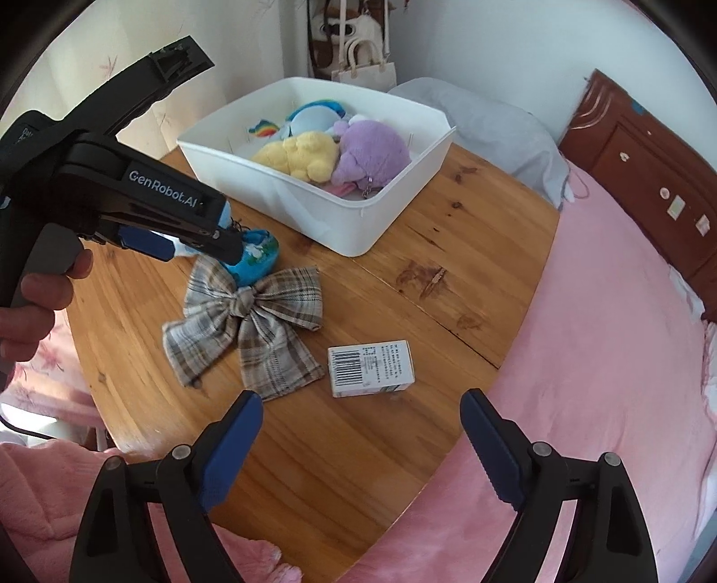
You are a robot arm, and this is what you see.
<question>Is the small box at <371, 368>'s width under 2 centimeters? Yes or no?</question>
<answer>No</answer>
<question>Before I go further, how long is the small box at <371, 368>? (in centimetres)</question>
<answer>5.8 centimeters</answer>
<question>When you look at this picture and think about how far things are from the camera, which would you say is nearer, the blue pouch at <255, 263> or the small box at <371, 368>?</question>
<answer>The small box</answer>
